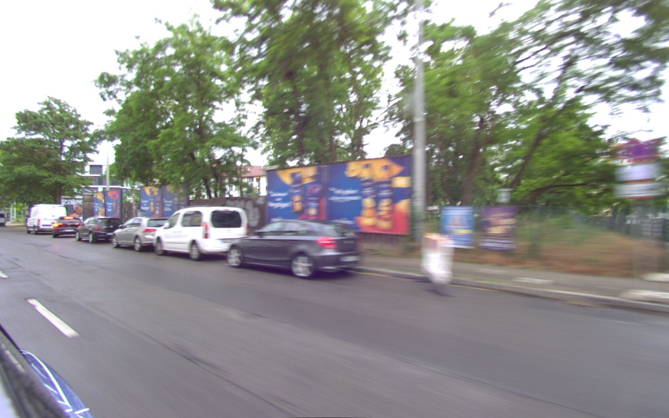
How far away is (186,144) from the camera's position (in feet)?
59.3

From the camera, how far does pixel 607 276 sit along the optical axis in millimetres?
7789

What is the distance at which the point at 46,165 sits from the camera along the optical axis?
4379 cm

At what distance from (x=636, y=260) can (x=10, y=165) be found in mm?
53775

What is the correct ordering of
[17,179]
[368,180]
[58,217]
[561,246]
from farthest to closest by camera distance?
[17,179], [58,217], [368,180], [561,246]

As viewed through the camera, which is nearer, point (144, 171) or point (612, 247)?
point (612, 247)

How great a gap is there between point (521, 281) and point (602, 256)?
2.69 metres

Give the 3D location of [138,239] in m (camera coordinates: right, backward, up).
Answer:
(-7.92, -14.40, -1.26)

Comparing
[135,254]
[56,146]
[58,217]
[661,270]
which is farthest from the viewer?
[56,146]

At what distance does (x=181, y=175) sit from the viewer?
1884cm

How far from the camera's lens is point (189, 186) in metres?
20.2

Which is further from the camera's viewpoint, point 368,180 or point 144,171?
point 144,171

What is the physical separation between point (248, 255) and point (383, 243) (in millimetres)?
4723

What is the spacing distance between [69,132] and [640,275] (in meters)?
55.1

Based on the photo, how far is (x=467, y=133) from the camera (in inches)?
924

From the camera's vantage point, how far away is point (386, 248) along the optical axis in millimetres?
11848

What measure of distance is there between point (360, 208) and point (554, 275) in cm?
614

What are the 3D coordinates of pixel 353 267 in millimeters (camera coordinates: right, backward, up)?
(580, -8262, -1386)

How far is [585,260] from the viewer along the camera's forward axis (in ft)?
27.0

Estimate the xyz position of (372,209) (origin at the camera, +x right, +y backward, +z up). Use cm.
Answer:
(150, -1216, -6)

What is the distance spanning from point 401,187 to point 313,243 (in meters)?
4.52

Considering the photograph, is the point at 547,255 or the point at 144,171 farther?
the point at 144,171

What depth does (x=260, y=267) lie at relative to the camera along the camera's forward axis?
9.02 meters
